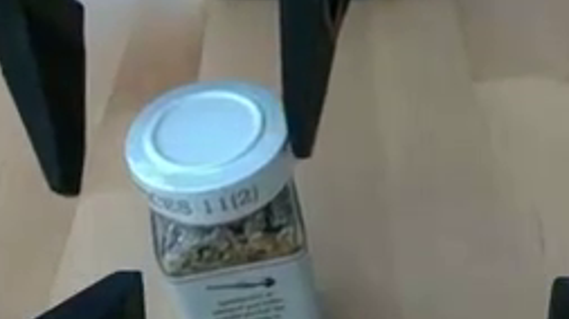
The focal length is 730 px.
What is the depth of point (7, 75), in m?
0.196
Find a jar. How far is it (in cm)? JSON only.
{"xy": [208, 153], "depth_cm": 18.9}
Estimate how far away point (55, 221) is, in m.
0.329
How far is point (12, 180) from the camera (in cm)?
35.2
